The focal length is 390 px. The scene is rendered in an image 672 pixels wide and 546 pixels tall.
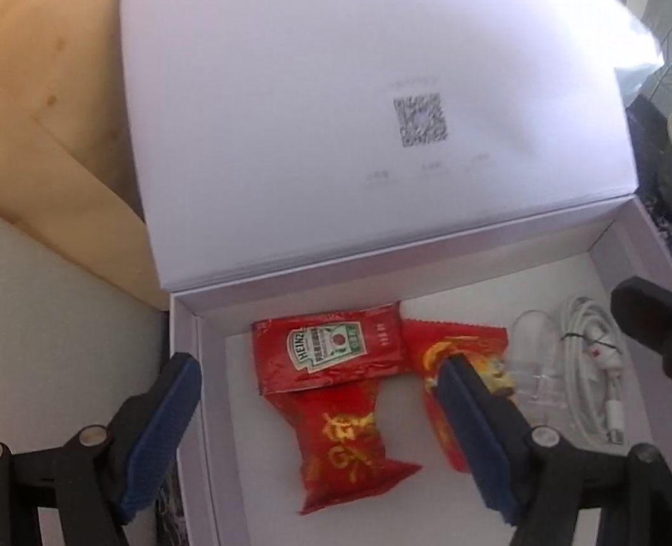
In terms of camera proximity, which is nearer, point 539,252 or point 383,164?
point 383,164

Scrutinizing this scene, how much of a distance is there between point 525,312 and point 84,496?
19.5 centimetres

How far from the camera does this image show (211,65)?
129mm

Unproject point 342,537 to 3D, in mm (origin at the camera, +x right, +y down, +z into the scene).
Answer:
(4, 121, 147)

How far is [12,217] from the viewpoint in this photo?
0.11 m

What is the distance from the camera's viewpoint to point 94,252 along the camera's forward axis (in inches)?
5.79

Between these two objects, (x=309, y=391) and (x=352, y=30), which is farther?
(x=309, y=391)

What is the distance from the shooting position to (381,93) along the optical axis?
134mm

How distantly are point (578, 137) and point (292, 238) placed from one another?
0.13 meters

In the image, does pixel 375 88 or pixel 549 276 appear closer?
pixel 375 88

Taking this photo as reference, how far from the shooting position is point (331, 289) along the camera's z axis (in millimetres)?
166

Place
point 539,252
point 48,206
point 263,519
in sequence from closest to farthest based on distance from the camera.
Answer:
point 48,206, point 263,519, point 539,252

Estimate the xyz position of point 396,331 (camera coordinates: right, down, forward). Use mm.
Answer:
(28, 28, 179)

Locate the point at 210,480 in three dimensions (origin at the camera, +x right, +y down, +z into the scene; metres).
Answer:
(-0.049, 0.083, 0.132)

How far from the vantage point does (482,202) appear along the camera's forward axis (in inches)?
5.68

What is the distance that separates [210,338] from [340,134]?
10.7 centimetres

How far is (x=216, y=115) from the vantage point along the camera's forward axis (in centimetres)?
13.2

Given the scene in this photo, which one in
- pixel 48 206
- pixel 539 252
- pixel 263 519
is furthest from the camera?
pixel 539 252

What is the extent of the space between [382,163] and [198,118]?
0.07 m

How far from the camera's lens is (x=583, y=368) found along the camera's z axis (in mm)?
140

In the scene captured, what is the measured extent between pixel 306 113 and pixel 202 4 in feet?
0.22

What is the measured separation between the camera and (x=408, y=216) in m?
0.14

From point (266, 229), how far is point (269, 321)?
5.5 cm
